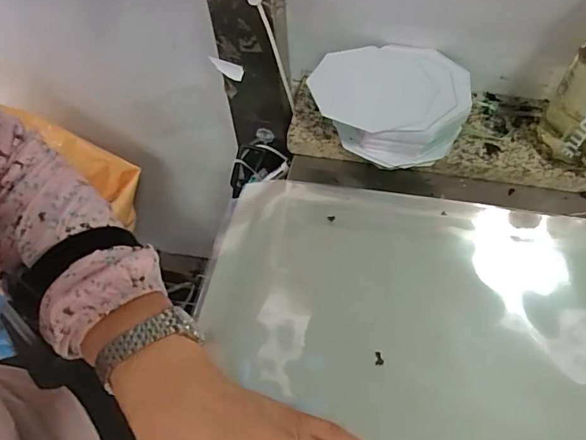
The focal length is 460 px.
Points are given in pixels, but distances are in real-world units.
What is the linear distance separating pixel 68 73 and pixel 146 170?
0.194 meters

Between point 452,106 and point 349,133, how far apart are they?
0.121 metres

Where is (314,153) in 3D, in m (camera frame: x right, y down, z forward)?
(0.028, -0.081, 0.550)

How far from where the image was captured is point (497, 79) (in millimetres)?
569

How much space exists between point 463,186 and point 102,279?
41.1cm

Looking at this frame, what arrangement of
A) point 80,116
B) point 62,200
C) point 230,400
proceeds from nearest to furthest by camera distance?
point 230,400 < point 62,200 < point 80,116

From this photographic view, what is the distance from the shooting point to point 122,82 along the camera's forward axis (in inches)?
28.36

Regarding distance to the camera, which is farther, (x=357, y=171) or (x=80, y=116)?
(x=80, y=116)

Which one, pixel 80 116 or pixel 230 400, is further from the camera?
pixel 80 116

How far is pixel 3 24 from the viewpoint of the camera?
0.700 m

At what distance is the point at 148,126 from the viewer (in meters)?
0.782

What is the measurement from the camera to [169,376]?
0.289 metres

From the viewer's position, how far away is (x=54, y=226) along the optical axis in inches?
12.56

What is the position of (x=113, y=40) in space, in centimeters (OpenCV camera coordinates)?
(-24.2, -24.8, 65.5)

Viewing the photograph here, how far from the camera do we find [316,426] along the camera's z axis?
0.283 metres

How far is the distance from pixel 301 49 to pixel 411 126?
0.206 metres

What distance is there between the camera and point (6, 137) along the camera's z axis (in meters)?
0.325

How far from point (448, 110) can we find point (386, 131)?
7.6 centimetres

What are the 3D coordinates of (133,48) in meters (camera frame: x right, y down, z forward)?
(-0.216, -0.238, 0.655)

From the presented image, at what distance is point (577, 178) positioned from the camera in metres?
0.496

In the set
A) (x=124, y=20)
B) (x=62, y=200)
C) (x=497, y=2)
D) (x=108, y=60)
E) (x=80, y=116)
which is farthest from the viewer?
(x=80, y=116)

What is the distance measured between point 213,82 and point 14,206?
391mm

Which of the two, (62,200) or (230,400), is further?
(62,200)
